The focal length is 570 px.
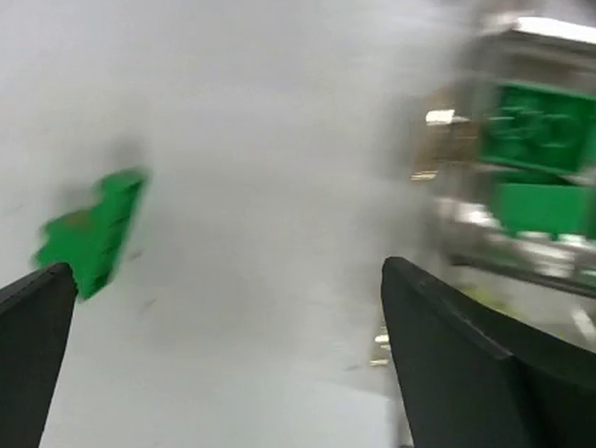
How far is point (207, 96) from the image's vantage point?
262 mm

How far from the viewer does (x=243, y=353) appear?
0.958ft

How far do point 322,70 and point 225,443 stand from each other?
201mm

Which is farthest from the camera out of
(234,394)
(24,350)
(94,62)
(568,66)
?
(234,394)

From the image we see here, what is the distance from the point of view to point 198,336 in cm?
29.2

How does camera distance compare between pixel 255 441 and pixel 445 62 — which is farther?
pixel 255 441

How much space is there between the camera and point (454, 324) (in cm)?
10.1

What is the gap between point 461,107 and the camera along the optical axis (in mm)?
252

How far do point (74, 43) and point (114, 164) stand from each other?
0.203ft

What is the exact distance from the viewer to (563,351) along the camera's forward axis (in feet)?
0.292

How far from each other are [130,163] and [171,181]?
23 mm

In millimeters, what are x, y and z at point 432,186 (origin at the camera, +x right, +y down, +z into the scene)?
(61, -17, 262)

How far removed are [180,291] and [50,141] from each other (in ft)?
0.332

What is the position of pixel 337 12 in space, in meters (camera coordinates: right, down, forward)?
(0.017, -0.094, 0.248)

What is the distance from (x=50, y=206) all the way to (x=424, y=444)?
0.231 metres

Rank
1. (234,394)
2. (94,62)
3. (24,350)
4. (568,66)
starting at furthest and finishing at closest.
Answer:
1. (234,394)
2. (94,62)
3. (568,66)
4. (24,350)

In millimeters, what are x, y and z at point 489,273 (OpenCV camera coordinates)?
(87, 22, 267)

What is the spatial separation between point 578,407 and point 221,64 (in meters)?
0.224

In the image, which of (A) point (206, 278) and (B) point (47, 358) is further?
(A) point (206, 278)

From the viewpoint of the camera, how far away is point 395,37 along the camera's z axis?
9.77 inches

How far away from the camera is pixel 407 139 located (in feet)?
0.847

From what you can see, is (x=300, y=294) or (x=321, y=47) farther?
(x=300, y=294)

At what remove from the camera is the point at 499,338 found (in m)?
0.093
